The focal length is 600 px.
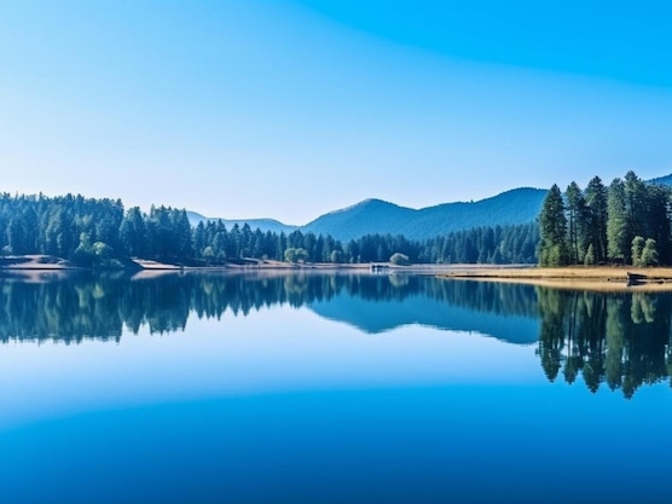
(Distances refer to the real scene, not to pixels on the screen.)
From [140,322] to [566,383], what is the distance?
1331 inches

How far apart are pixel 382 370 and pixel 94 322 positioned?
1132 inches

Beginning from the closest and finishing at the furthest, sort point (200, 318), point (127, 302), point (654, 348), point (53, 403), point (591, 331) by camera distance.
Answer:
1. point (53, 403)
2. point (654, 348)
3. point (591, 331)
4. point (200, 318)
5. point (127, 302)

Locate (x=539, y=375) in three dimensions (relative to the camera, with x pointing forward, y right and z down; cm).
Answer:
(2682, 904, 547)

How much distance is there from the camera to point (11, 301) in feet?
213

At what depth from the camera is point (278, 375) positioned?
2696 centimetres

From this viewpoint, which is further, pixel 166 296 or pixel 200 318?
pixel 166 296

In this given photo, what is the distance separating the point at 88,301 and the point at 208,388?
47483 millimetres

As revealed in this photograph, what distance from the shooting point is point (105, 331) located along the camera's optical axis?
42127 millimetres

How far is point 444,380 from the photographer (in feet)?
84.7

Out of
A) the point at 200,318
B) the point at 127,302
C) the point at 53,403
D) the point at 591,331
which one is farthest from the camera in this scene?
the point at 127,302

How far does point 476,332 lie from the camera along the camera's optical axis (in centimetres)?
4199

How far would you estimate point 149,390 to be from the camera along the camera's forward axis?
78.1 feet

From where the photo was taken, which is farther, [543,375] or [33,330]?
[33,330]

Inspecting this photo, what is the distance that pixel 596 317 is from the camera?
4792cm

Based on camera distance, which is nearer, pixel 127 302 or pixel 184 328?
pixel 184 328

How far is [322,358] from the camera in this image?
31.6 meters

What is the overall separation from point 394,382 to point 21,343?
23.9 metres

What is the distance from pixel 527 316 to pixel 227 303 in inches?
1282

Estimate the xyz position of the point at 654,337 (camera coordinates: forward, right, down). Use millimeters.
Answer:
(36705, 19365, 5216)

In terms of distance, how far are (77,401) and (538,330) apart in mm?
30760

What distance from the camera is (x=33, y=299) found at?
68325mm

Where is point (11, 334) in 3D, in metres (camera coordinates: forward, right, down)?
(40.31, -21.58, 5.46)
